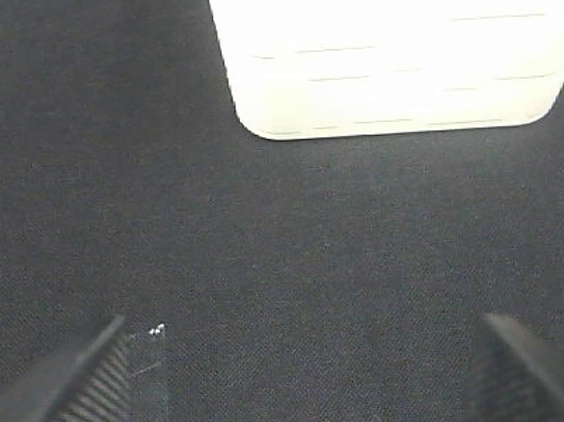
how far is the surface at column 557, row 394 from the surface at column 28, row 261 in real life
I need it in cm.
36.5 cm.
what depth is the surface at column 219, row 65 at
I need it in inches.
19.8 in.
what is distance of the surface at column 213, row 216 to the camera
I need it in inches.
16.7 in.
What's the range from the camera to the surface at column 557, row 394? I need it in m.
0.093 m.
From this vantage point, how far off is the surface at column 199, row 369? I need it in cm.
36.7 cm.
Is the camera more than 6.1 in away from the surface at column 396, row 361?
Yes.
